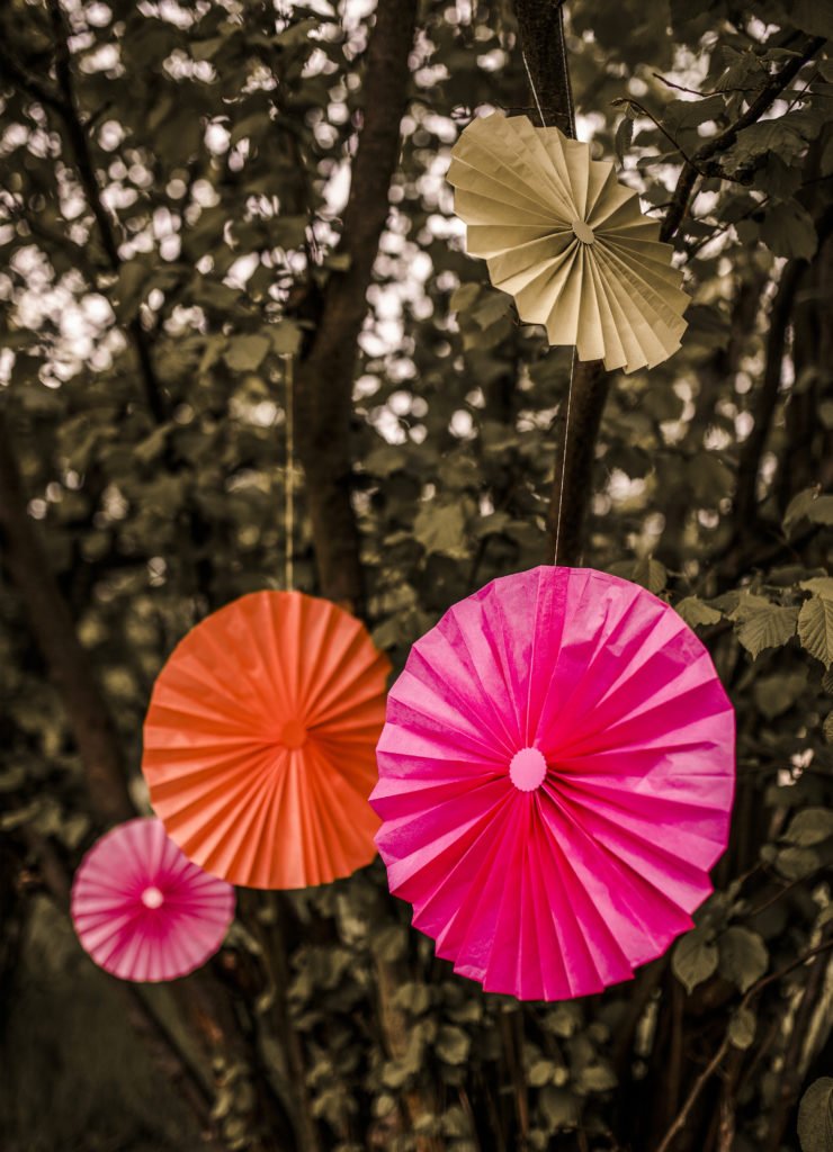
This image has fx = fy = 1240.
(1) am i right that the orange paper fan at (268, 741) is further from camera than the green leaf at (770, 141)
Solution: yes
(2) I need to know which is nearer the camera, the point at (377, 87) or the cream paper fan at (569, 242).
Solution: the cream paper fan at (569, 242)
(3) How far back from the lens is the pink paper fan at (554, 781)? A rough figure will do. Don't use digits.
Solution: one thousand one hundred thirty millimetres
